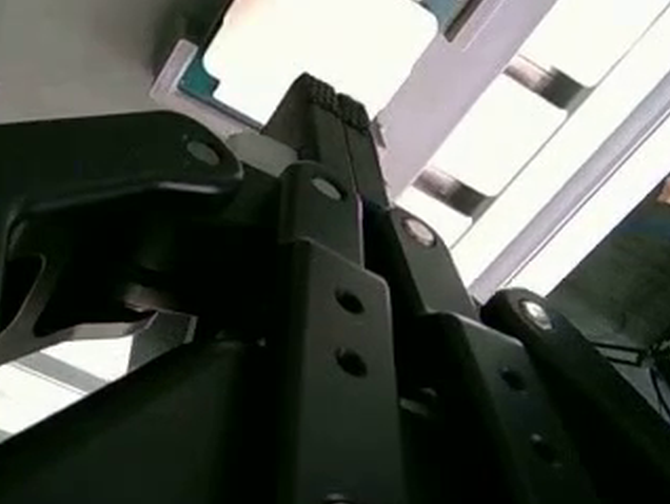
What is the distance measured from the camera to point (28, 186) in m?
0.090

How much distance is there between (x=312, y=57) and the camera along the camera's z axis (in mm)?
189

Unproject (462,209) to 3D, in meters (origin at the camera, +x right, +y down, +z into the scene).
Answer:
(0.036, -0.012, 0.246)

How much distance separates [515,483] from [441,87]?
0.475 feet

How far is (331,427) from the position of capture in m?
0.077

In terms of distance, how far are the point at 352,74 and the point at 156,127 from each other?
0.086 m

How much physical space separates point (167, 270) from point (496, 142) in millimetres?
142

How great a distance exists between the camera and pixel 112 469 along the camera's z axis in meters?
0.069

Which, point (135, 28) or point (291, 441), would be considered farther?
point (135, 28)

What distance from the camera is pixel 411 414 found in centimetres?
9.6

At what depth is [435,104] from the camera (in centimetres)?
21.6

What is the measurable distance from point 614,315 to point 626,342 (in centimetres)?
5.9

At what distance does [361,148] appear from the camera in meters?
0.152

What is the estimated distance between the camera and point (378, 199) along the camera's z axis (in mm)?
138

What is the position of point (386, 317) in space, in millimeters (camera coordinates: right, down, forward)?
(6, 8, 100)

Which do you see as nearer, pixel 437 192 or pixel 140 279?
pixel 140 279

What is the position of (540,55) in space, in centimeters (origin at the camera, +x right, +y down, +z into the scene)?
(5.2, -5.1, 21.8)

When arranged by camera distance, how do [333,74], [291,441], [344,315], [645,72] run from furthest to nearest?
[645,72] > [333,74] > [344,315] > [291,441]

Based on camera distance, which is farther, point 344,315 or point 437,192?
point 437,192

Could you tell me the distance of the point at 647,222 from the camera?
1.328 metres

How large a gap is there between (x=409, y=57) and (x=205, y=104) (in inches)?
1.93

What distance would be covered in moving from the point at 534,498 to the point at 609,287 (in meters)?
1.369

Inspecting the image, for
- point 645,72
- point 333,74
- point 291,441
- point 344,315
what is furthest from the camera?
point 645,72
